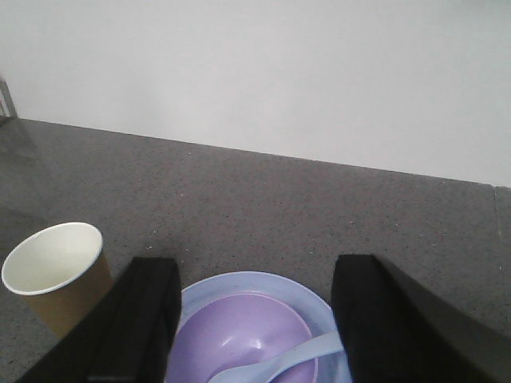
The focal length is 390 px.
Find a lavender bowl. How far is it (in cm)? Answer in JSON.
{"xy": [243, 329], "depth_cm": 40.0}
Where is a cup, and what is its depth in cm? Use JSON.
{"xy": [57, 269], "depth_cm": 41.0}
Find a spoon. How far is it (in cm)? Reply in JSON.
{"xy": [265, 371], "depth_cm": 35.5}
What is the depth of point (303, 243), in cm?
52.8
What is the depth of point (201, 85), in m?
0.694
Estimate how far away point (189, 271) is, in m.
0.508
